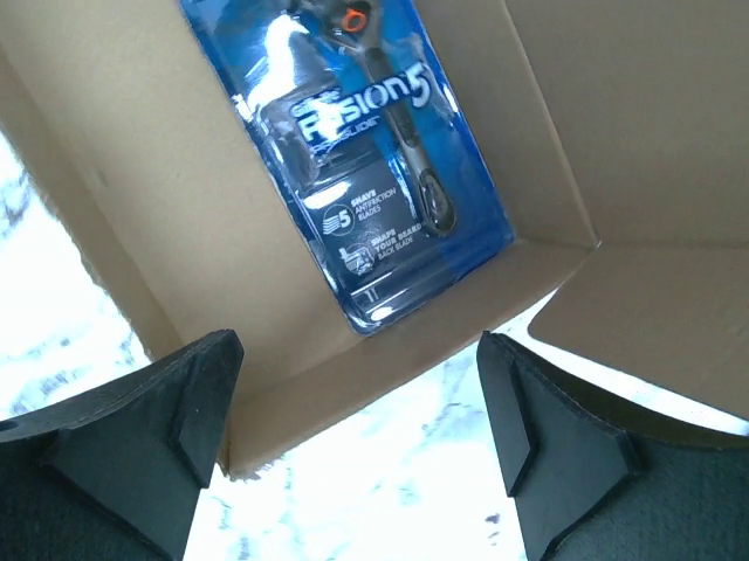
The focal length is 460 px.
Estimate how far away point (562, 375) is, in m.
0.103
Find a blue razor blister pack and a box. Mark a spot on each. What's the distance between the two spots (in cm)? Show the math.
Blue razor blister pack: pixel (336, 84), depth ~ 22.6 cm
Box: pixel (604, 105), depth ~ 16.3 cm
Difference in the image plane ~ 10.8 cm
Depth difference = 22.6 - 16.3 = 6.3 cm
Distance = sqrt(difference in the image plane**2 + depth difference**2) = sqrt(10.8**2 + 6.3**2) = 12.5 cm
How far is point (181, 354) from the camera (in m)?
0.118
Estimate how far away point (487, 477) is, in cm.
25.6
